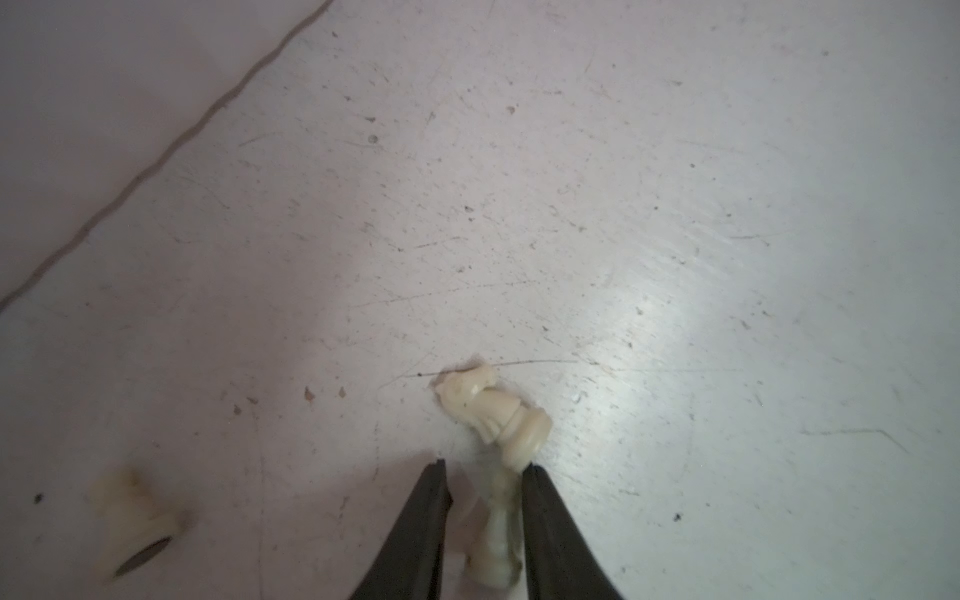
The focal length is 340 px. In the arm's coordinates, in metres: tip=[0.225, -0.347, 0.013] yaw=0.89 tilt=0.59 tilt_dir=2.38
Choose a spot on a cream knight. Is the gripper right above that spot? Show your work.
Cream knight: pixel (491, 409)
Where the gripper would land: (481, 479)
Offset right in the picture ≈ 0.002 m
Offset up in the picture ≈ 0.020 m
Picture right, in the arm's axes = (cos(yaw), sin(yaw)) = (cos(0.89), sin(0.89)) = (0.629, 0.777)
Picture up, in the arm's axes = (-sin(yaw), cos(yaw)) = (-0.777, 0.629)
Move = offset right × picture right + offset up × picture up = 0.002 × (0.629, 0.777) + 0.020 × (-0.777, 0.629) = (-0.014, 0.014) m
Target = tip + move = (0.225, -0.347) + (-0.014, 0.014) = (0.211, -0.333) m
Length of the move = √((-0.014)² + 0.014²) = 0.01980 m
Lined up (within 0.02 m)? 0.01980 < 0.02, so yes
